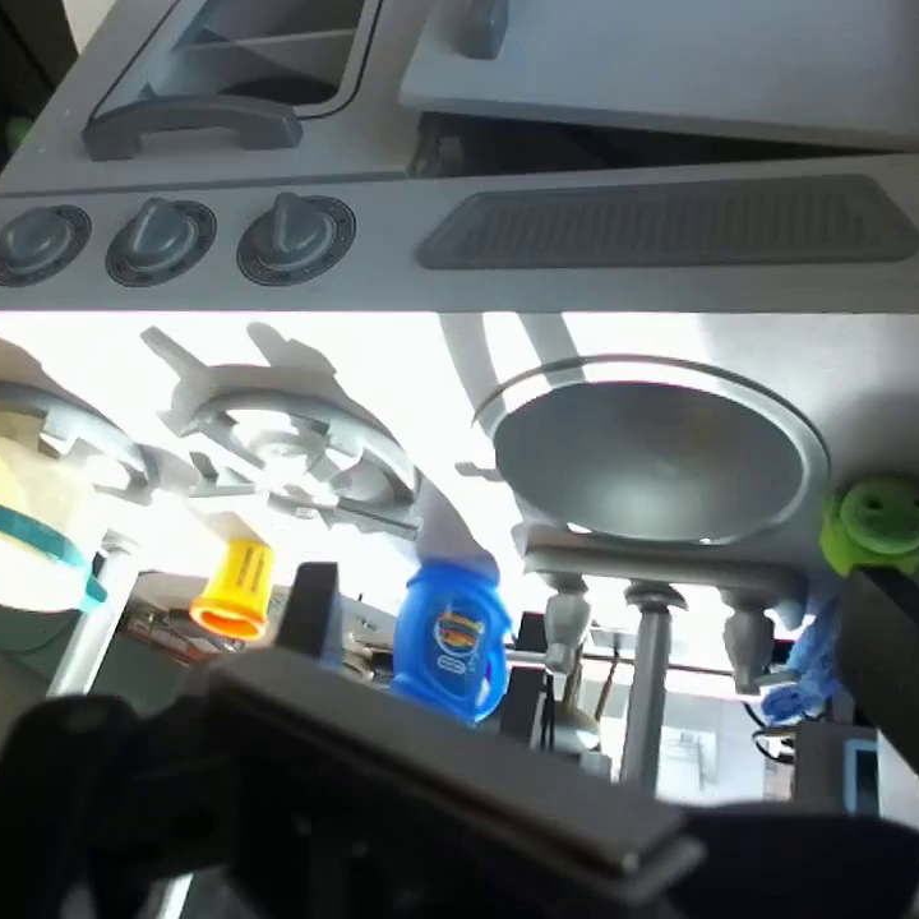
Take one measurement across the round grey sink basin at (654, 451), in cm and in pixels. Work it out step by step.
Physical size ≈ 15.0 cm
Edges: (495, 446), (826, 456)
Apparent size = √((826 − 495)² + (456 − 446)²) = 331 px
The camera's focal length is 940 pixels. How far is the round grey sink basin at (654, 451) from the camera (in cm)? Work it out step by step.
Distance = focal length × physical size / apparent size = 940 × 15.0 / 331 = 42.6 cm
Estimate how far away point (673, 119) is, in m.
0.389
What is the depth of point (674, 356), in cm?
37.8
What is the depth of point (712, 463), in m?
0.434
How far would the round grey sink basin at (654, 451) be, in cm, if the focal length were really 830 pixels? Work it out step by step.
Distance = focal length × physical size / apparent size = 830 × 15.0 / 331 = 37.6 cm
